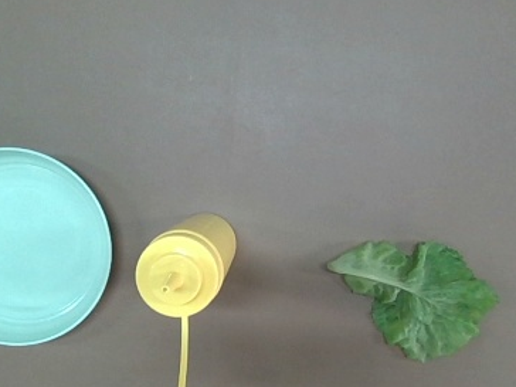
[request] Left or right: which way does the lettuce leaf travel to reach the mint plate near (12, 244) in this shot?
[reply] Left
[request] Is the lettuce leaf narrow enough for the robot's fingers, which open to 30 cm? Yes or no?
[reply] Yes
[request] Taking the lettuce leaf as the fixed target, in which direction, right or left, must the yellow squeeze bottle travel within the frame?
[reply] Right
